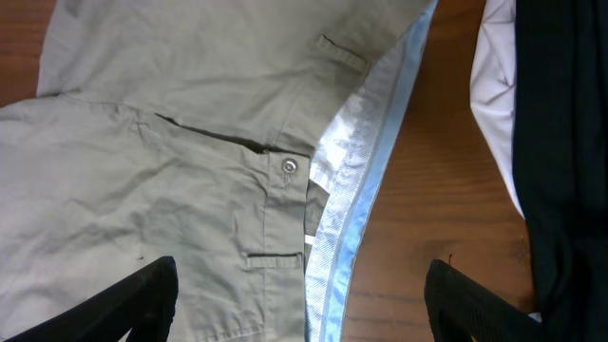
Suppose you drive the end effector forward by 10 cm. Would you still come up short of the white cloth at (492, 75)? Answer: yes
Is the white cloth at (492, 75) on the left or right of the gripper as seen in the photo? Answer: Right, no doubt.
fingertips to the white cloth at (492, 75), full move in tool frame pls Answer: Move 16.1 cm to the right, 3.6 cm up and 19.9 cm forward.
